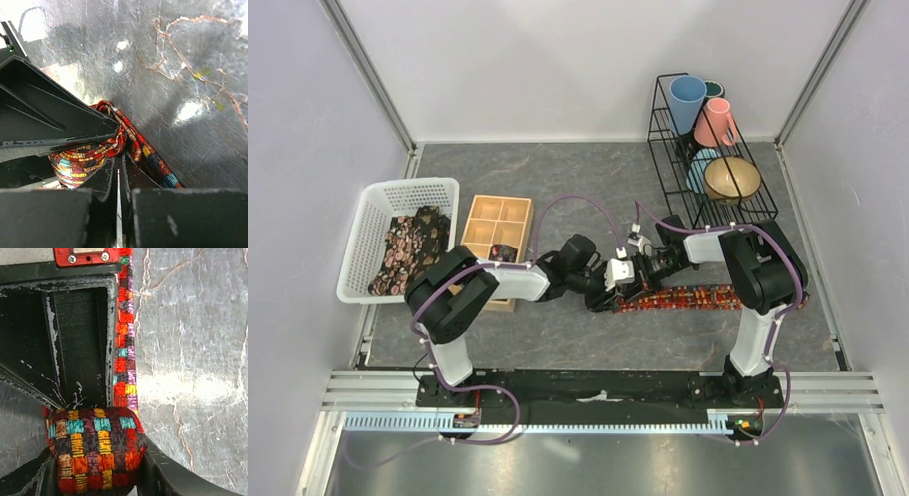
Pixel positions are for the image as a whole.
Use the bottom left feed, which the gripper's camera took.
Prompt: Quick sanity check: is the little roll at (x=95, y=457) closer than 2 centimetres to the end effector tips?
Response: no

